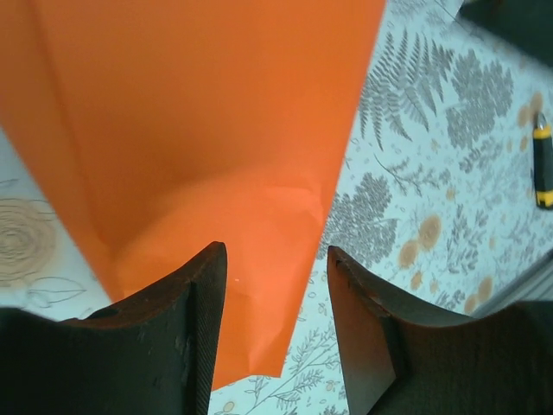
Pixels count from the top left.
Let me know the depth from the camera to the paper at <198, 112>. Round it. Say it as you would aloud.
Twenty centimetres
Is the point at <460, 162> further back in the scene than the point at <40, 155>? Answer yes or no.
Yes
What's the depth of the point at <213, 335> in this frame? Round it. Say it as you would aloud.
Twelve centimetres
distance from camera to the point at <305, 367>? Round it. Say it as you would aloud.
Twenty-nine centimetres
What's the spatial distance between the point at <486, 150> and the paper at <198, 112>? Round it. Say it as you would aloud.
Thirty-eight centimetres
